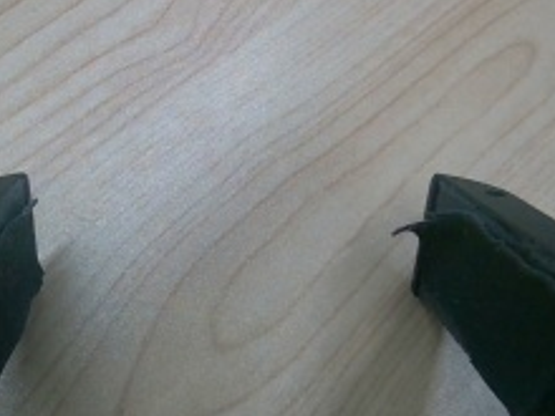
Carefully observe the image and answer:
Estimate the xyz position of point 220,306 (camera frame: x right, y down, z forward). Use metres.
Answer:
(-0.011, 0.018, 0.102)

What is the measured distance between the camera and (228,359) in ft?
0.322

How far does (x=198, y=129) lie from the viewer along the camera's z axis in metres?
0.119

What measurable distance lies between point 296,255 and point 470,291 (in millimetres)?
34

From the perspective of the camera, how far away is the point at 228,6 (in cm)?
13.8

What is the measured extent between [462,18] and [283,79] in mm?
50

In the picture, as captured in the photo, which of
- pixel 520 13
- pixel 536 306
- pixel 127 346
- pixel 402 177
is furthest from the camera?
pixel 520 13

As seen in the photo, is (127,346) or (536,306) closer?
(536,306)

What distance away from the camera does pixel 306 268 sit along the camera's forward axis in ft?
0.356

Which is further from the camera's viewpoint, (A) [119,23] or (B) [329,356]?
(A) [119,23]

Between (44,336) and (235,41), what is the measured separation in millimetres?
81

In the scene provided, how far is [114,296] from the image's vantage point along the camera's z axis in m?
0.100

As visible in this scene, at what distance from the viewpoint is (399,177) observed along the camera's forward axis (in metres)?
0.122

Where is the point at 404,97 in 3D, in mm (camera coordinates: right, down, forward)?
(28, -25, 132)

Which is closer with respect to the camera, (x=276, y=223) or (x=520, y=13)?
(x=276, y=223)

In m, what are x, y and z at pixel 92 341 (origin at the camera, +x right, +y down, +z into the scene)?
(-0.034, 0.024, 0.095)

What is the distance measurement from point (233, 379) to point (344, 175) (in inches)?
1.92

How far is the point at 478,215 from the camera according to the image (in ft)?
0.278

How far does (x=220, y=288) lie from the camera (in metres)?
0.104

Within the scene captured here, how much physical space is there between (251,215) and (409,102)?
0.156 feet

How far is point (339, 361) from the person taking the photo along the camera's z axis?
0.101 metres

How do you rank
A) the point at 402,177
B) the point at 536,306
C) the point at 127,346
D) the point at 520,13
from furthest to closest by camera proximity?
the point at 520,13 > the point at 402,177 > the point at 127,346 > the point at 536,306

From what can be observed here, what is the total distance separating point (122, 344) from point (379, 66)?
87 millimetres
